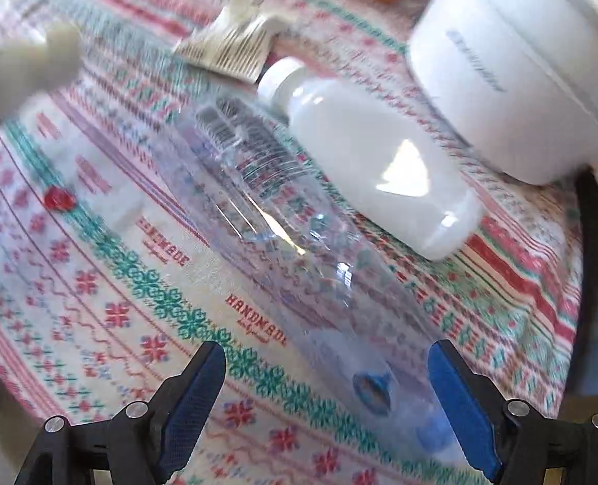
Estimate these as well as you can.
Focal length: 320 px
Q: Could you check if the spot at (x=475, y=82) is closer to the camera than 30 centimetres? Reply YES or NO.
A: YES
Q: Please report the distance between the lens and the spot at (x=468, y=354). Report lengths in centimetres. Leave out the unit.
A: 18.2
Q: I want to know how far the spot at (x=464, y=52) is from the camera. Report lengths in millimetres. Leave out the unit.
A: 180
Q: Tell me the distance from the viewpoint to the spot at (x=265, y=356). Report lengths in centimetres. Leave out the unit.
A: 16.1
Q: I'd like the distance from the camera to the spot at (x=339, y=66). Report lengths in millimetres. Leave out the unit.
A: 241
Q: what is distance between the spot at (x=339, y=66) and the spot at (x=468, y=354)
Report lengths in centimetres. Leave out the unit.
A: 24.8
